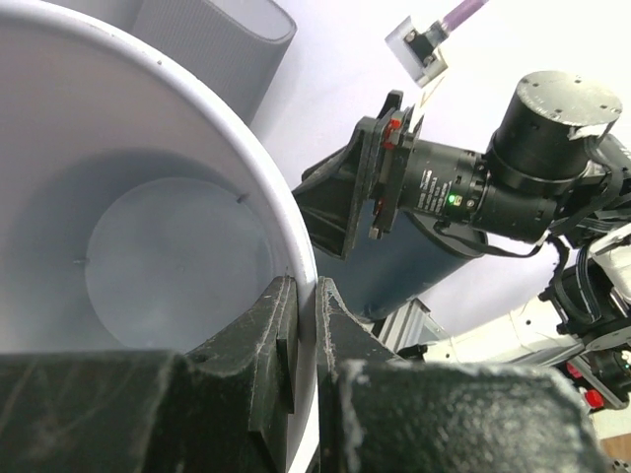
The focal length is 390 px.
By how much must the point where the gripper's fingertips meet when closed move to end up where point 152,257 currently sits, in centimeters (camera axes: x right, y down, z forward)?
(-8.8, -0.7, 6.3)

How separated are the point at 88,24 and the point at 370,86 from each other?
0.683 metres

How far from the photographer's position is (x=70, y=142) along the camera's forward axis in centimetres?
18.6

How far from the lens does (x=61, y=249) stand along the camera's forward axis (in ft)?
0.683

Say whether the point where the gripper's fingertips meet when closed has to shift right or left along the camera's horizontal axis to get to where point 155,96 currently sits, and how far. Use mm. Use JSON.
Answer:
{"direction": "left", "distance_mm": 65}

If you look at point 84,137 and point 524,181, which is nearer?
point 84,137

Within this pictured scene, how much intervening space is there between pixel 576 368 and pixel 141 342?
1476mm

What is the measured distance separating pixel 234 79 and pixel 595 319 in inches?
22.99

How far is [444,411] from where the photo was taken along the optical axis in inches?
1.21

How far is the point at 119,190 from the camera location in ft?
0.694

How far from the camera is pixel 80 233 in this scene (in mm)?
212

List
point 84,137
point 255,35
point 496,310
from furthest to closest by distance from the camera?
point 496,310
point 255,35
point 84,137

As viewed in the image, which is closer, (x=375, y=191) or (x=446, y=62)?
(x=446, y=62)

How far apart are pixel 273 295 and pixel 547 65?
0.735 meters

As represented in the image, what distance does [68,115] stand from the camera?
0.570 feet

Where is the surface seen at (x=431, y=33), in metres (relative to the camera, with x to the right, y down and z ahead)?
(0.069, -0.127, 0.235)

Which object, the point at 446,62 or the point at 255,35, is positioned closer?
the point at 446,62

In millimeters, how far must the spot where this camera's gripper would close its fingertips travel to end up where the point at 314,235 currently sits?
145

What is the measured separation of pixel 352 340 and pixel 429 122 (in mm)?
752

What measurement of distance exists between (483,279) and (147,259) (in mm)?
782

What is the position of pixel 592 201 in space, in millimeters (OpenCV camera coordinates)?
(181, -26, 253)

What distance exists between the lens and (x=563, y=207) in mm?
268

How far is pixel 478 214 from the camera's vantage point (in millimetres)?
270

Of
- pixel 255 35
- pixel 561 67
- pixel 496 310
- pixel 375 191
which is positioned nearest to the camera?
pixel 375 191

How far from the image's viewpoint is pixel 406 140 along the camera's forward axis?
0.255 m

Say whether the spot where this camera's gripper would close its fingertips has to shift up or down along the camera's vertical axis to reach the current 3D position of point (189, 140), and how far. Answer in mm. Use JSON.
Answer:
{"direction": "up", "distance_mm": 63}

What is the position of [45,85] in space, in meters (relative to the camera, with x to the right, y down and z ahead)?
(-0.114, -0.065, 0.159)
